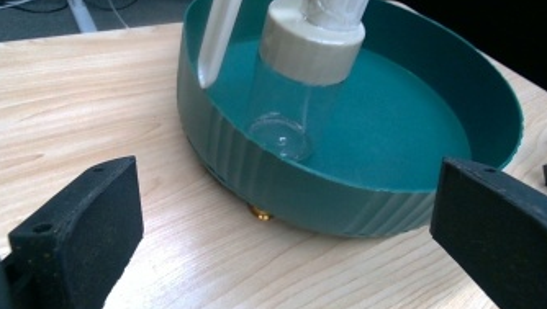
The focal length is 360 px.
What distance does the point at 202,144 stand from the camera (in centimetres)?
24.6

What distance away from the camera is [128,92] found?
342 mm

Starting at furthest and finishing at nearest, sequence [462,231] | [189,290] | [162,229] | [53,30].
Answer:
[53,30] → [162,229] → [189,290] → [462,231]

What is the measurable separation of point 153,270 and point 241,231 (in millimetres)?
68

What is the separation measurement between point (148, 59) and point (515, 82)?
1.671ft

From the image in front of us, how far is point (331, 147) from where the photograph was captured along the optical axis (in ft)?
1.002

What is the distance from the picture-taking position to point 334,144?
12.13 inches

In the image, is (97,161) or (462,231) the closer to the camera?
(462,231)

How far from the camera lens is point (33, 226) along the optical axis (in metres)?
0.061

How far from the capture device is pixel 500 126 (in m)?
0.299

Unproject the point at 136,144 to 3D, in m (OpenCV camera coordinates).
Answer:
(-0.117, -0.008, 0.297)

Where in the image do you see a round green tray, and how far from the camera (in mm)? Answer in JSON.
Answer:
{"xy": [361, 197], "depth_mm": 202}

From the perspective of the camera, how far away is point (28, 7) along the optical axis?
1.595 m

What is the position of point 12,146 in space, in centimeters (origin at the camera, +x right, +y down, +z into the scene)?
(-20.8, -0.7, 26.8)

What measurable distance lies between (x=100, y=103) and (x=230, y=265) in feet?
0.649

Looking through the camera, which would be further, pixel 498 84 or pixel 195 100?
pixel 498 84

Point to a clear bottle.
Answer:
(280, 110)

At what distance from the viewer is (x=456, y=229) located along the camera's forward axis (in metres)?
0.092

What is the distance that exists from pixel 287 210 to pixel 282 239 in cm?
4.6
